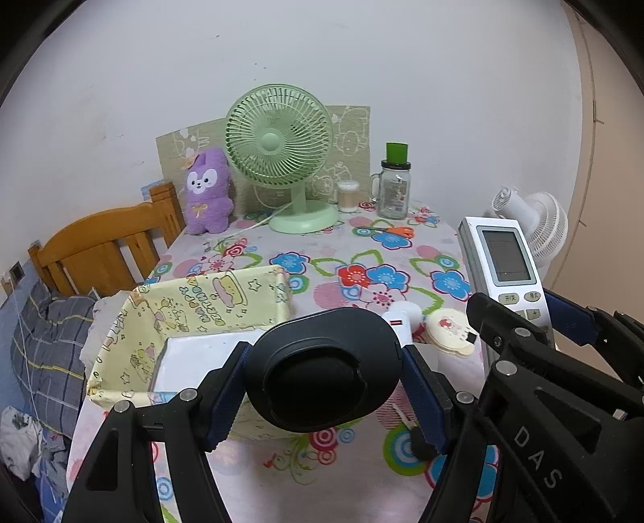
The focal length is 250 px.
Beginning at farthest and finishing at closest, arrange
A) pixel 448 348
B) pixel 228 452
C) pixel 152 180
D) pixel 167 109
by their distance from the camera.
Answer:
pixel 152 180
pixel 167 109
pixel 448 348
pixel 228 452

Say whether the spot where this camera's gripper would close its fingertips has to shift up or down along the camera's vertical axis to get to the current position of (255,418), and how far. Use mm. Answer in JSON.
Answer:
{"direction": "down", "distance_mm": 67}

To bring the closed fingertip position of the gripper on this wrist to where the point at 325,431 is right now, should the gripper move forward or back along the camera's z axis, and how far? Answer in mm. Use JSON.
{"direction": "forward", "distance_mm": 78}

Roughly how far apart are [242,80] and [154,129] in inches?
11.07

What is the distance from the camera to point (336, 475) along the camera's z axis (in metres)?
0.171

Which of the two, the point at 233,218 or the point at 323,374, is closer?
the point at 323,374

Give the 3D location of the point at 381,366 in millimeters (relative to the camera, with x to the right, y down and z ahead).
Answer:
(25, 37, 101)

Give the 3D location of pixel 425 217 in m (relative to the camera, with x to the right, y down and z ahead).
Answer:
(0.264, -0.165, 0.593)

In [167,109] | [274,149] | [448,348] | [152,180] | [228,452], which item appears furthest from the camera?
[152,180]

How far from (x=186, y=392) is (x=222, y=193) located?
22.97 inches

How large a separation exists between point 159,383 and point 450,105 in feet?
2.992

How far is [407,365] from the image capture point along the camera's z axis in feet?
0.325

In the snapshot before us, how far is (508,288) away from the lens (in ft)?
0.349

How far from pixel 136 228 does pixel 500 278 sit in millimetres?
854

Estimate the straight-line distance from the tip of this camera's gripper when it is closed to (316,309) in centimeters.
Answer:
21.7

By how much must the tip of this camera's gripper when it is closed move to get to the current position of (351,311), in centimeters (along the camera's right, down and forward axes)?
(1.2, -2.1, -2.4)

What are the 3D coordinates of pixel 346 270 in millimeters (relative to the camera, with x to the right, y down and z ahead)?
(37, -17, 418)

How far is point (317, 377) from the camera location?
9.3 cm

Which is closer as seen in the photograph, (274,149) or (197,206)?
(274,149)

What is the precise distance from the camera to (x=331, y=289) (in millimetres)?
381

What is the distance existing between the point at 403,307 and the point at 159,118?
752 millimetres

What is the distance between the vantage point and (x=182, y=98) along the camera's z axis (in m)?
0.441

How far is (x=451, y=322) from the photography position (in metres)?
0.297

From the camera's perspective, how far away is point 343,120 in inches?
21.78

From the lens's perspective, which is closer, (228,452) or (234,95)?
(228,452)

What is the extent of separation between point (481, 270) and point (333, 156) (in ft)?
1.967

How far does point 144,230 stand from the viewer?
23.85 inches
